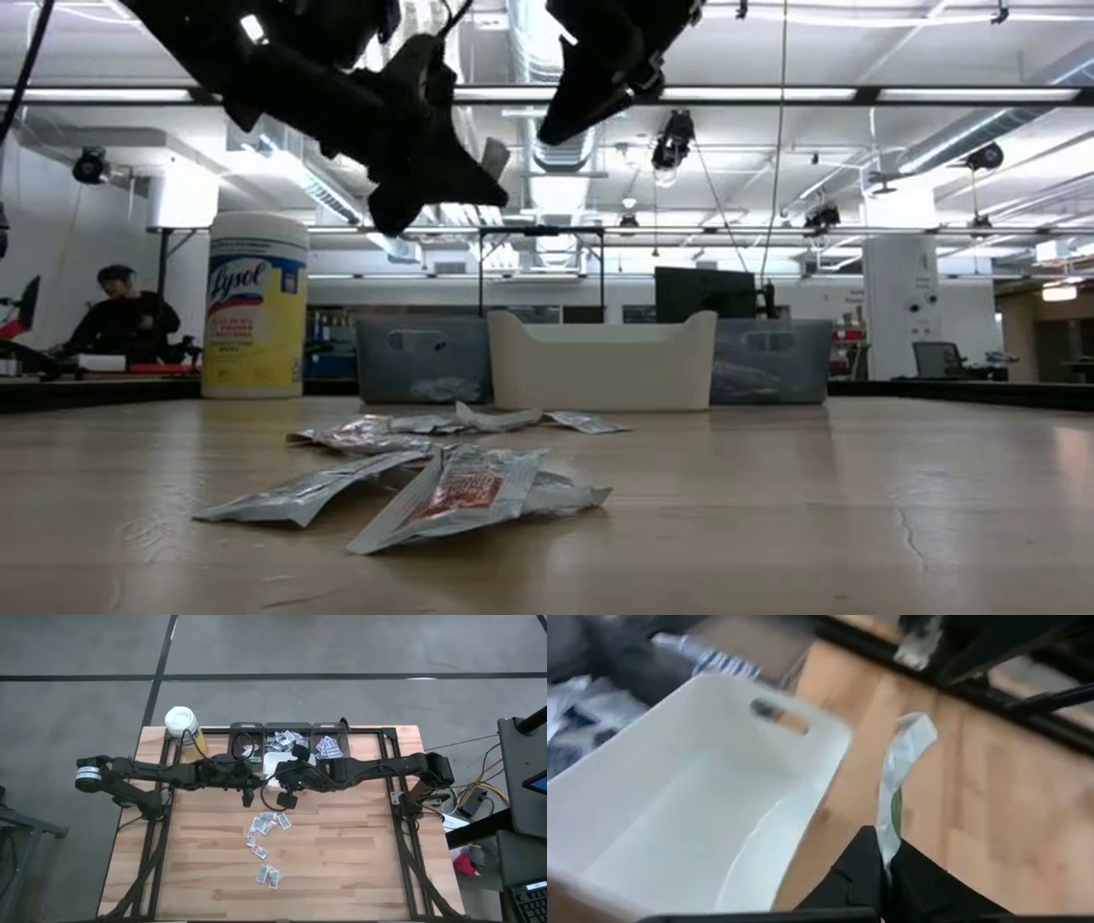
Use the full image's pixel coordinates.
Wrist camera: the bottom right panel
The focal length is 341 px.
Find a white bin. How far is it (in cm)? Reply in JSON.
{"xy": [702, 792], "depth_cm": 29.7}
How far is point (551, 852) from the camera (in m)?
0.189
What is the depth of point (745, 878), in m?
0.259
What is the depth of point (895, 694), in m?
0.513
